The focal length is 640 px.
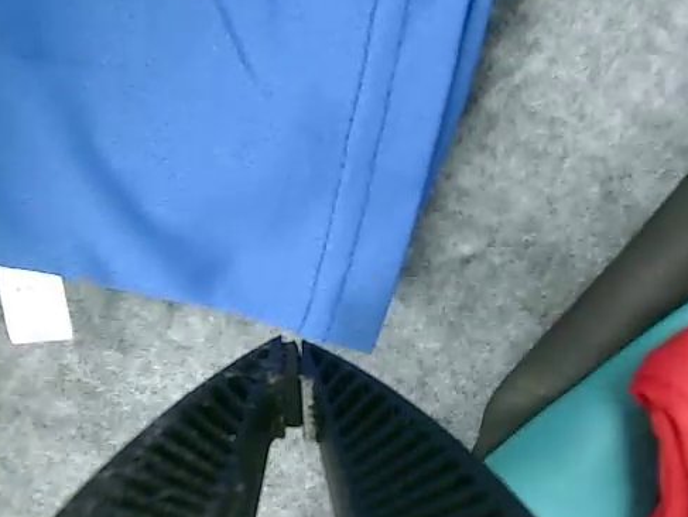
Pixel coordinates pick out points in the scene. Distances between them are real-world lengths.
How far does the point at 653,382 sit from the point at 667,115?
0.064 meters

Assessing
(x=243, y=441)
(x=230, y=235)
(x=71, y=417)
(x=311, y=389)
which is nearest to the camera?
(x=243, y=441)

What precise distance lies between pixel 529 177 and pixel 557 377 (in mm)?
49

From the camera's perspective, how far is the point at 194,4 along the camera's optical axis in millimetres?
135

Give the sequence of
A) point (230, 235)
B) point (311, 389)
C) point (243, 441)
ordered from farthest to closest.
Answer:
point (230, 235), point (311, 389), point (243, 441)

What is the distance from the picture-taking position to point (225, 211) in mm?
150

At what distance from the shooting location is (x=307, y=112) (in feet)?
0.459

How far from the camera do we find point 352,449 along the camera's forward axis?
3.99 inches

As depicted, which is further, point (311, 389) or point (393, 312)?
point (393, 312)

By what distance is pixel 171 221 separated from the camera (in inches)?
5.93

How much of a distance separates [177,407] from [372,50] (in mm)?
78

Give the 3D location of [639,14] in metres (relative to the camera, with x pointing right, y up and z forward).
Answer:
(0.062, 0.051, 0.137)

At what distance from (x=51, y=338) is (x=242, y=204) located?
0.065m

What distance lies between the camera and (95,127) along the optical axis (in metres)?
0.144

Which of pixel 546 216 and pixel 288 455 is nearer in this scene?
pixel 546 216

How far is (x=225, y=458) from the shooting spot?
97 mm

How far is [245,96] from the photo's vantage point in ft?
0.463

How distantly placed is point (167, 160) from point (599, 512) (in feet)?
0.393

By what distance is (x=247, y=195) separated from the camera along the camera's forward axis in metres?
0.148

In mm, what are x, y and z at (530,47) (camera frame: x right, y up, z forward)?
(40, 45, 140)

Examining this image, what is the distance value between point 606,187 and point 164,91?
10.3cm

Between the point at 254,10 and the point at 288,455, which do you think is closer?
the point at 254,10

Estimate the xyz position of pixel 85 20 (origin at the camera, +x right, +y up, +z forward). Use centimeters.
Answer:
(-5.4, 5.0, 13.6)
